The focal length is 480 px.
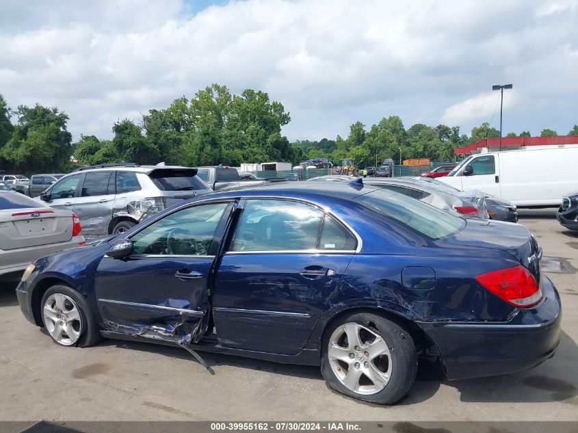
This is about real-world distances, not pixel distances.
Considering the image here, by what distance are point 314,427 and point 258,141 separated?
64.7m

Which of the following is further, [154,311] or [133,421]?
[154,311]

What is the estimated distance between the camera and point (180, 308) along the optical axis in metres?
4.04

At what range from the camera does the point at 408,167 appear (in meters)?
40.7

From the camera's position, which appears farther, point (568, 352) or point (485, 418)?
point (568, 352)

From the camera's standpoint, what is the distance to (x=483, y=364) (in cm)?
318

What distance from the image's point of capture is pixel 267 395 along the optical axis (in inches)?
144

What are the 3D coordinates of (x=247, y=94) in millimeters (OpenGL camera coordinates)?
(-6740, 19777, -77125)

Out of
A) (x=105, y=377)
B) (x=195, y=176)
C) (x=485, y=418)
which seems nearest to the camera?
(x=485, y=418)

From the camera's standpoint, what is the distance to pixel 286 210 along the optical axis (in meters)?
3.89

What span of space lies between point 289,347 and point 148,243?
166 cm

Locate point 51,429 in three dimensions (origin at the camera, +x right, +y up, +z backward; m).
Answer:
(-1.62, -1.46, -3.26)

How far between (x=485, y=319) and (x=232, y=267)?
1899 millimetres

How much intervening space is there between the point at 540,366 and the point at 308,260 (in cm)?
217

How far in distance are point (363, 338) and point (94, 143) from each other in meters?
41.5

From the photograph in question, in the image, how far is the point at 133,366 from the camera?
4.25m

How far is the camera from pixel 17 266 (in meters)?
6.29

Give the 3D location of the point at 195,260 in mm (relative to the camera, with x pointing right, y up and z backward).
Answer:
(-787, -373, -4008)

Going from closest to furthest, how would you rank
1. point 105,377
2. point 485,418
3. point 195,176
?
point 485,418 < point 105,377 < point 195,176

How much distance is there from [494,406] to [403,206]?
5.46ft

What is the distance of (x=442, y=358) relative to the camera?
325 centimetres

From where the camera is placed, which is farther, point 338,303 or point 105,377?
point 105,377

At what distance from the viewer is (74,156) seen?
45.9 metres
